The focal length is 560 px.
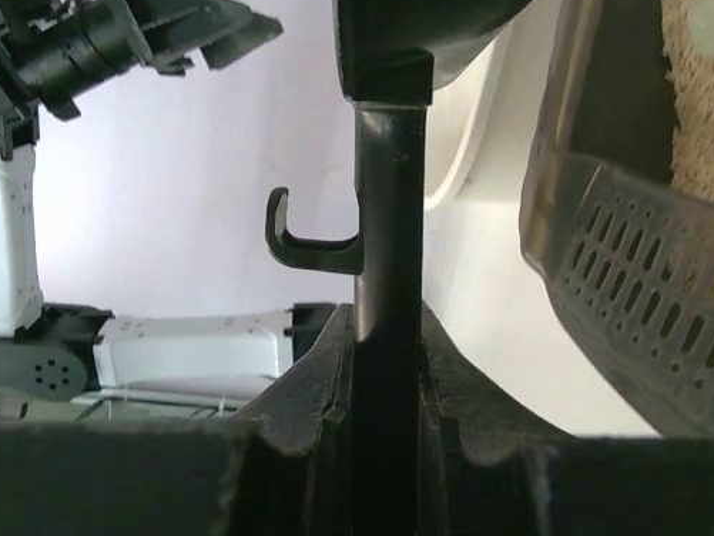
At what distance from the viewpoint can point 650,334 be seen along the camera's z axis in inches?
6.77

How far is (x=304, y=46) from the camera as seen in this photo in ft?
2.651

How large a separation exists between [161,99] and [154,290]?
0.295m

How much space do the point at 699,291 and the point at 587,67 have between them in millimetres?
127

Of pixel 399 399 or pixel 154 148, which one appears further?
pixel 154 148

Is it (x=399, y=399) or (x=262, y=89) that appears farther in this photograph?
(x=262, y=89)

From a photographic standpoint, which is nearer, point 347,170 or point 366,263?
point 366,263

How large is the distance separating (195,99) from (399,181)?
2.625ft

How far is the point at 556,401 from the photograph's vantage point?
350 millimetres

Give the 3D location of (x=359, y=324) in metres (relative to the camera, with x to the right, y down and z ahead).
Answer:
(0.001, 0.010, 0.100)

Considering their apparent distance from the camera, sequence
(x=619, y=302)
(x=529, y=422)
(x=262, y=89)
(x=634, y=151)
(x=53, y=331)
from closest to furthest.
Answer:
(x=529, y=422), (x=619, y=302), (x=634, y=151), (x=53, y=331), (x=262, y=89)

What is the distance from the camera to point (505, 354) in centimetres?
43.2

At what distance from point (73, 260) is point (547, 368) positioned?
0.762 metres

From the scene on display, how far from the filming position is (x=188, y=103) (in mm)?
819

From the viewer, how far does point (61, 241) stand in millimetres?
866

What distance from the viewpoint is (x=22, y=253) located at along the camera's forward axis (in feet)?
1.787

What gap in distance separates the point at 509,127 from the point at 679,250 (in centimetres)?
17.6

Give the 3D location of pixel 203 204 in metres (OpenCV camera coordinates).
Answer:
(-0.235, -0.098, 0.868)

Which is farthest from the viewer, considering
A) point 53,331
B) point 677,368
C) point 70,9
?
point 53,331

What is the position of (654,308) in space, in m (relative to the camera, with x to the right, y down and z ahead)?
(0.096, 0.013, 0.173)

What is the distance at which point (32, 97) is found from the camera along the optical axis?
0.484m

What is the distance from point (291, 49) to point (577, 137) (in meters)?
0.653

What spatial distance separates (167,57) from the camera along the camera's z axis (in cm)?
42.3
